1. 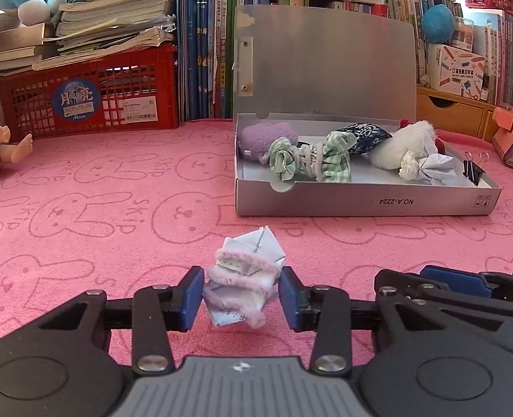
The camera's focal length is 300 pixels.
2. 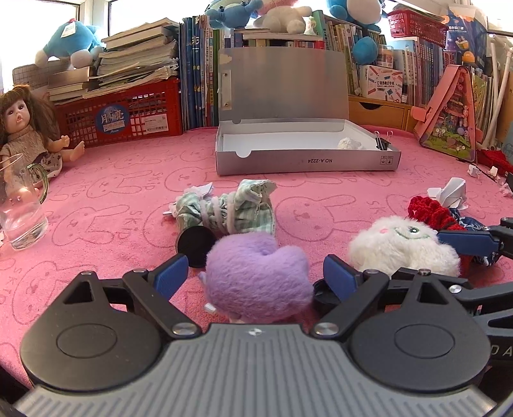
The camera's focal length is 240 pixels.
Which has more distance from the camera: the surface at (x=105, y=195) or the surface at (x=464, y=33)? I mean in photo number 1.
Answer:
The surface at (x=464, y=33)
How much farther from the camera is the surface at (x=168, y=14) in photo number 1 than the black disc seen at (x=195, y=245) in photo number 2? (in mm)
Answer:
206 millimetres
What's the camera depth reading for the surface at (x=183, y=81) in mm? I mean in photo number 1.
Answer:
About 453 millimetres
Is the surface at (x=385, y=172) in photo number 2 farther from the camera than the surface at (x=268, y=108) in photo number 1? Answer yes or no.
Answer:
No
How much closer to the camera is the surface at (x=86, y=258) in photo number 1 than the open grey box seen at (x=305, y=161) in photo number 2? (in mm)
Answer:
124 millimetres
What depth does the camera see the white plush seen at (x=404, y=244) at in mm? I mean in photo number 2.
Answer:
About 150 millimetres
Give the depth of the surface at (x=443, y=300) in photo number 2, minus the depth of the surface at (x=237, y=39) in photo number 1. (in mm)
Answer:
-362 millimetres
